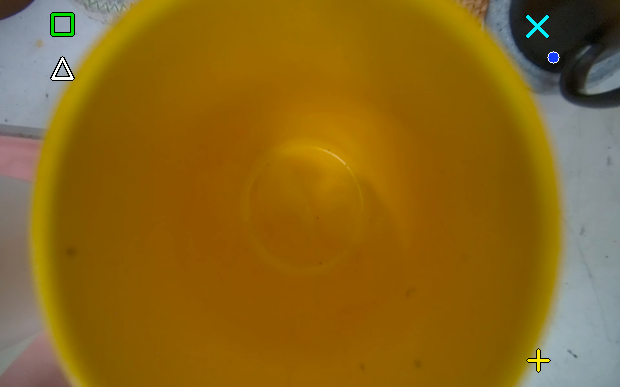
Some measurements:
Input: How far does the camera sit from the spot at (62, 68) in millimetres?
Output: 167
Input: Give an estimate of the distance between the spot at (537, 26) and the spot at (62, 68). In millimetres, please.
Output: 345
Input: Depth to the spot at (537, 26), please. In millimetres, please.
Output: 148
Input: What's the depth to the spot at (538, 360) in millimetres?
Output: 161
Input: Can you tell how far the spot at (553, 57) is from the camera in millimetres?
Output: 152
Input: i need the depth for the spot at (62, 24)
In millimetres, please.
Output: 168
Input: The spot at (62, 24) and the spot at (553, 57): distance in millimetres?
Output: 362
